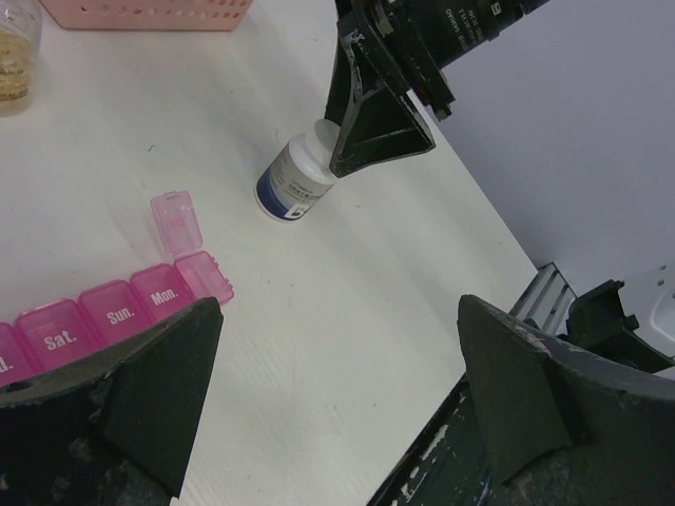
(1) Which one's nearer to the gripper jaws — the pink lattice basket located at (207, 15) or the white pill bottle?
Solution: the white pill bottle
(2) The magenta-pink pill-box strip: nearer than 0.3 metres to the end effector's fingertips?
Solution: yes
